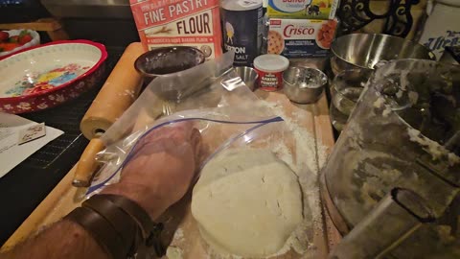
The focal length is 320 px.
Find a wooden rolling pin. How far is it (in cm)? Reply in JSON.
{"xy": [108, 109], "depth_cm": 54.3}
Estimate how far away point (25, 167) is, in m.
0.521
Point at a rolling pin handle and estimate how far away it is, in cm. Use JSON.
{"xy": [87, 164], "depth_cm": 48.8}
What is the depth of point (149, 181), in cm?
43.7
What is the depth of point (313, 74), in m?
0.671
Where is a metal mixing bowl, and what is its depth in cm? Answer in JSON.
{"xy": [372, 52], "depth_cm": 67.6}
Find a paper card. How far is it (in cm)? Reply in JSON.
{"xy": [32, 133], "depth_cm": 56.8}
